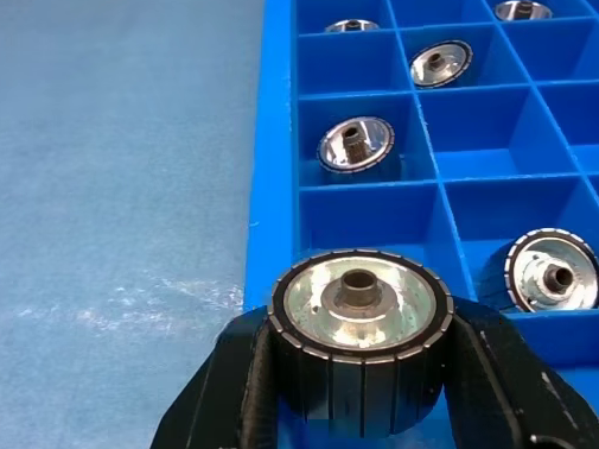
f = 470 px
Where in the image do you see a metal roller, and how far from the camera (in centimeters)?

(x=359, y=336), 8.7 cm

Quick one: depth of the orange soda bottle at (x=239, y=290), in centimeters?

No orange soda bottle visible.

